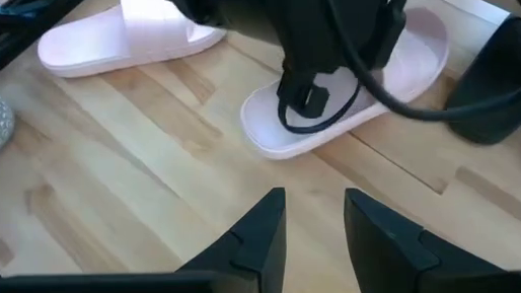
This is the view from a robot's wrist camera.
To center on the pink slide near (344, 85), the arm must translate right.
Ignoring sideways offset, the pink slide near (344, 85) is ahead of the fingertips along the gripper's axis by 23.2 cm.
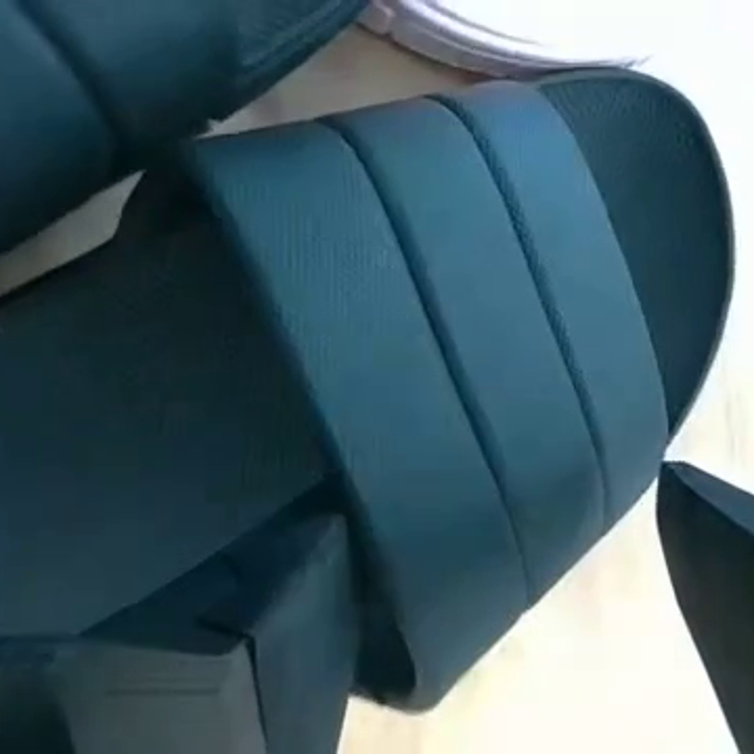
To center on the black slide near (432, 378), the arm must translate left.
